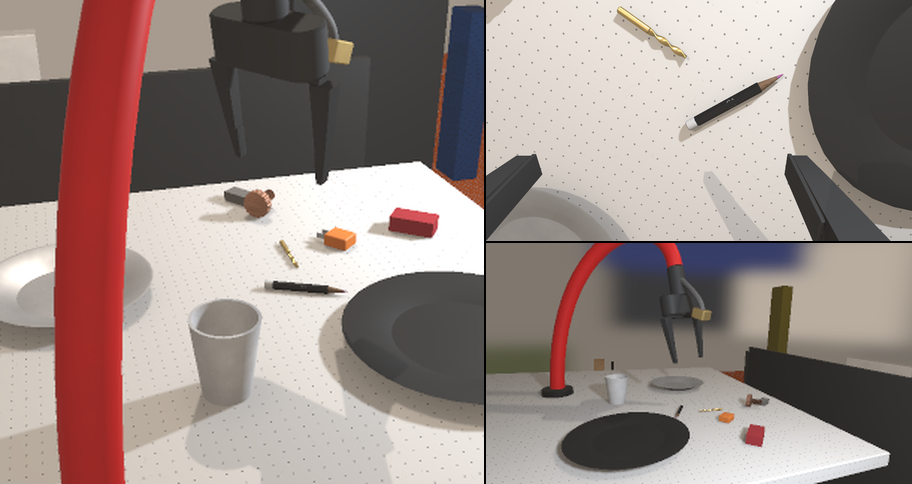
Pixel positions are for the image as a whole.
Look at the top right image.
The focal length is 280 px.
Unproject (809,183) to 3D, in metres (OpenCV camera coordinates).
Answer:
(0.038, 0.022, 0.097)

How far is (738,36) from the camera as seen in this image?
0.780ft

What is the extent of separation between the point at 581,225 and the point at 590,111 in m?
0.117

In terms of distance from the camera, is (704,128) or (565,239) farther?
(565,239)

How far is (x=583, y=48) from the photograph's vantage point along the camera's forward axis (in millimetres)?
248

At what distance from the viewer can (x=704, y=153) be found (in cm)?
26.7

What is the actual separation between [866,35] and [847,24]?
0.065 ft

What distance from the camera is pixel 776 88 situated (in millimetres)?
247

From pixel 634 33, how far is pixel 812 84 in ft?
0.513

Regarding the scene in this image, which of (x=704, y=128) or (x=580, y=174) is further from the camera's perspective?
(x=580, y=174)

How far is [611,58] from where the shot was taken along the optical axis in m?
0.249

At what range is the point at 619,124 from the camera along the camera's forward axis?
0.265 metres

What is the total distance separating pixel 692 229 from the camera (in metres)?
0.290

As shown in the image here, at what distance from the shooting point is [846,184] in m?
0.266

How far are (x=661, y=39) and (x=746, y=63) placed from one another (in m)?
0.076

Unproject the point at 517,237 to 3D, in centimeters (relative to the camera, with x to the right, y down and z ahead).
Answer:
(-19.5, 12.6, 30.1)

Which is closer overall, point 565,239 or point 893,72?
point 893,72
